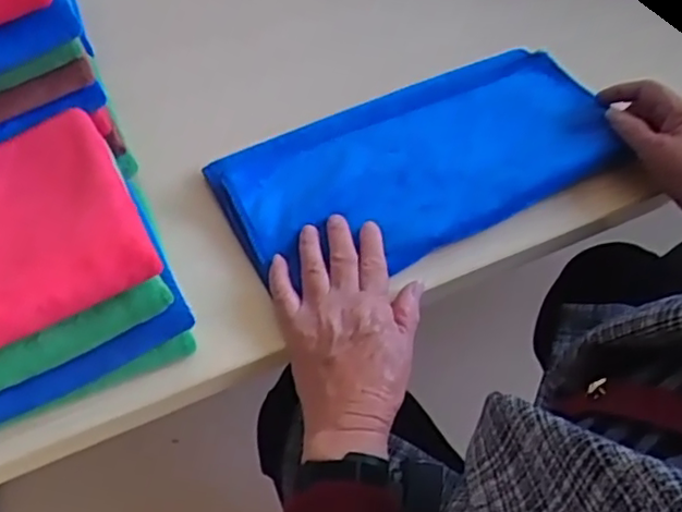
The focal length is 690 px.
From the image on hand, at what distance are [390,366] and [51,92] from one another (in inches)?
12.13

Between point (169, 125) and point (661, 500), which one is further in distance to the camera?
point (169, 125)

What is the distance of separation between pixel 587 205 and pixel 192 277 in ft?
1.08

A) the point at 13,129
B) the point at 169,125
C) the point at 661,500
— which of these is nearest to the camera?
the point at 661,500

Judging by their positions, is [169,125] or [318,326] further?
[169,125]

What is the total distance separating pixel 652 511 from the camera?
0.20m

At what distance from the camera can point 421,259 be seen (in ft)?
1.76

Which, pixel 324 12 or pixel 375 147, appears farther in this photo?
pixel 324 12

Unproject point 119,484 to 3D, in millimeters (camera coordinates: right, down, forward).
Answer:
(-395, 407, 1238)

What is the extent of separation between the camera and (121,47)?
2.924 ft

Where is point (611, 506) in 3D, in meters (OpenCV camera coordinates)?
(0.087, 0.080, 0.222)

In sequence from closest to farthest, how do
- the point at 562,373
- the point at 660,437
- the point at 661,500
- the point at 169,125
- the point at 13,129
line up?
the point at 661,500, the point at 660,437, the point at 562,373, the point at 13,129, the point at 169,125

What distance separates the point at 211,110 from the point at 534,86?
505 millimetres

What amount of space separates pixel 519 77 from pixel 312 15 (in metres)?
0.27

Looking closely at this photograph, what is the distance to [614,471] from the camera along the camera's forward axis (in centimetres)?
22.8

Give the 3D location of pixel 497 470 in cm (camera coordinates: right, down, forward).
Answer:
(6.8, 9.4, 30.3)

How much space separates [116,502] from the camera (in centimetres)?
125.4

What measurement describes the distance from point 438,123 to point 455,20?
286 mm

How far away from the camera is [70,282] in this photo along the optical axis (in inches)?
15.87

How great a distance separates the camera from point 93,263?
0.41 metres

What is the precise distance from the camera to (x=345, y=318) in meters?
0.48

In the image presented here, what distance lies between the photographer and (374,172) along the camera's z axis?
585mm

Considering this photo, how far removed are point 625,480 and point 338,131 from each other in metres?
0.45
